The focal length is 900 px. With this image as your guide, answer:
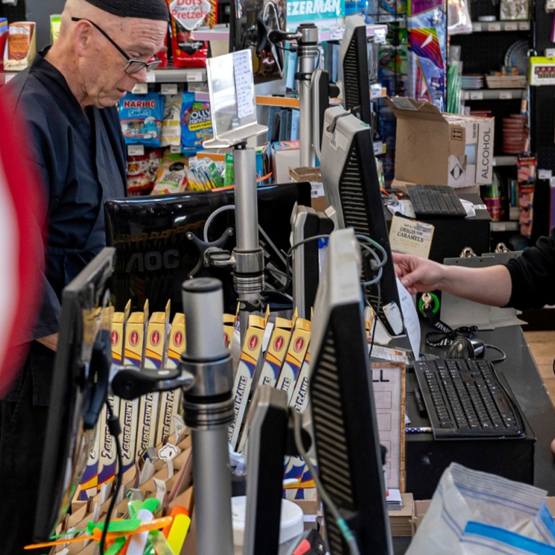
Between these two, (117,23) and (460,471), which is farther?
(117,23)

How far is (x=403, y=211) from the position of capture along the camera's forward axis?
3061 millimetres

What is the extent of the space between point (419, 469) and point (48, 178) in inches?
40.7

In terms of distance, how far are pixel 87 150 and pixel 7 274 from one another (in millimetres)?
1803

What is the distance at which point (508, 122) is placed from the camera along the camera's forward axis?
6.09m

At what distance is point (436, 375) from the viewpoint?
2042 millimetres

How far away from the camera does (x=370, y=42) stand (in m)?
3.90

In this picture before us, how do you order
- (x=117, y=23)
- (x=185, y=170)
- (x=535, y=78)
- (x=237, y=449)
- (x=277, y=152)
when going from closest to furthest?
(x=237, y=449), (x=117, y=23), (x=277, y=152), (x=185, y=170), (x=535, y=78)

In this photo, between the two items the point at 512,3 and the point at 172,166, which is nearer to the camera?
the point at 172,166

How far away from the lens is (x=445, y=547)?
1.03 meters

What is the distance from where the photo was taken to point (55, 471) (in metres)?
0.78

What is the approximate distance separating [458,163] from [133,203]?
1.97m

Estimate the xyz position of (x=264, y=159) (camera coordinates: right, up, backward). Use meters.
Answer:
(-0.05, 0.44, -3.37)

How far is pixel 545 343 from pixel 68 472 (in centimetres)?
500

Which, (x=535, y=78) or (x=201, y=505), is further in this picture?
(x=535, y=78)

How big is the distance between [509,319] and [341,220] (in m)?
1.40

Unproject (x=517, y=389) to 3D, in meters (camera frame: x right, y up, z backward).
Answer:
(0.59, -0.28, -2.25)

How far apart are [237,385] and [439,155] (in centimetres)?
226

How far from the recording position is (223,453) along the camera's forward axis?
0.93 meters

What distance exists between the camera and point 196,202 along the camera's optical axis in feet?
6.86

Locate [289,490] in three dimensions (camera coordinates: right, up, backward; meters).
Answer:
(0.02, -0.36, -1.53)

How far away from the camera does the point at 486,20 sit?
5992 mm

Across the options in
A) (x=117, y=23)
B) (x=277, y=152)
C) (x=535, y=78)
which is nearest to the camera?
(x=117, y=23)
